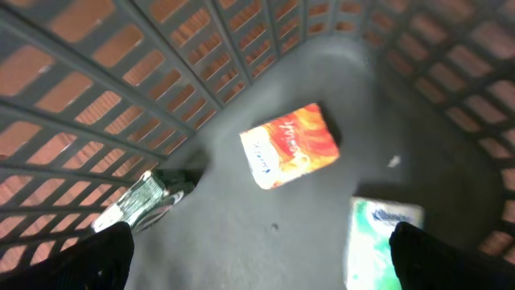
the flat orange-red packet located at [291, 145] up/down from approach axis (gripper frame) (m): 0.026 down
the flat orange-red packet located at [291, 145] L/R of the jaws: right
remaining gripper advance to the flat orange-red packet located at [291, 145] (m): 0.129
